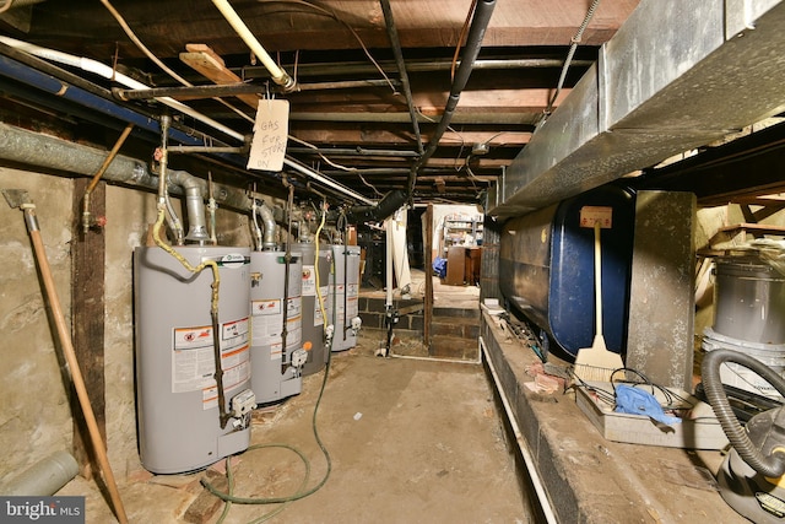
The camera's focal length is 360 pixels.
Which is the more distant of the wooden support post located at x=88, y=315 and the cardboard box? Reply in plain English.
My answer is the wooden support post.
Say the depth of the broom. Reply in plain English.
The depth is 6.9 ft.
What is the distance between the camera and the corrugated vent pipe located at x=193, y=204? Reply in plain English.
About 6.8 ft.
What's the depth to the spot at pixel x=217, y=320? Reply in plain English.
6.4 ft, roughly.
camera to the white water heater located at x=190, y=356 distance pls
Reply in plain English.
Somewhere near 6.2 ft.
Tell me the distance from the viewpoint to the spot at pixel x=4, y=390. Reply in plain English.
It's roughly 5.2 ft from the lens.
